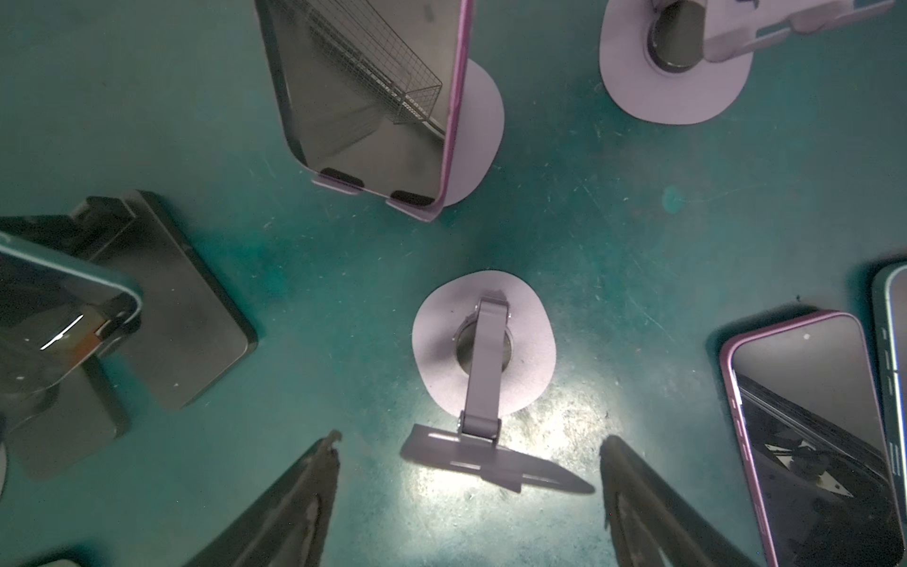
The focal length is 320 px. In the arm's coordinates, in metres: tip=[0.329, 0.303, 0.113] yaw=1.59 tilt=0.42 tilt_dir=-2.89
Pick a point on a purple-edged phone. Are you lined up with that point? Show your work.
Purple-edged phone: pixel (795, 369)
Spot straight below the gripper: (478, 378)
Gap right in the image ≈ 0.173 m
Gap up in the image ≈ -0.004 m
Image right, in the arm's axes = (cos(yaw), sin(yaw)) = (cos(1.59), sin(1.59)) = (-0.019, 1.000)
Image up, in the arm's axes = (-sin(yaw), cos(yaw)) = (-1.000, -0.019)
Move = gap right × image right + gap up × image up = 0.173 × (-0.019, 1.000) + (-0.004) × (-1.000, -0.019) = (0.001, 0.173) m
Target = tip + move = (0.329, 0.303) + (0.001, 0.173) = (0.330, 0.476) m
Length of the move = √(0.001² + 0.173²) = 0.173 m
Lined up (within 0.02 m)? 0.173 ≥ 0.02, so no
